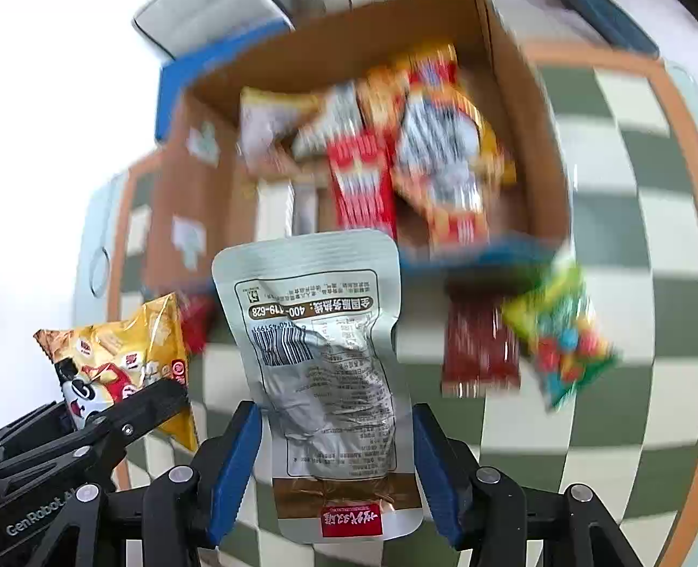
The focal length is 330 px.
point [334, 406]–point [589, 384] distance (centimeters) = 22.0
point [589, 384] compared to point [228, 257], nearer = point [228, 257]
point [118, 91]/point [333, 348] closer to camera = point [333, 348]
